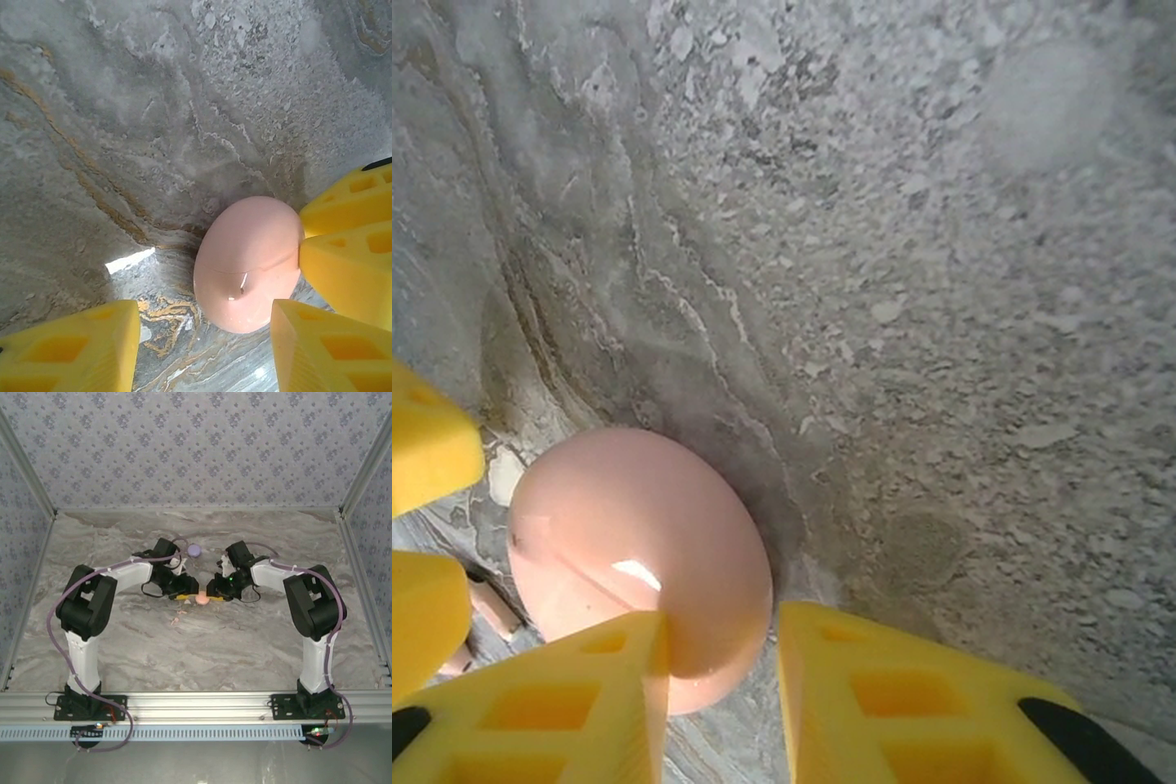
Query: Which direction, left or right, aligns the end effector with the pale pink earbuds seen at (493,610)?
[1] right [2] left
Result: [2] left
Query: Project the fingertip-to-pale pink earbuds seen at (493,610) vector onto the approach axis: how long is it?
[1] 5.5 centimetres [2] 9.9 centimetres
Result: [1] 5.5 centimetres
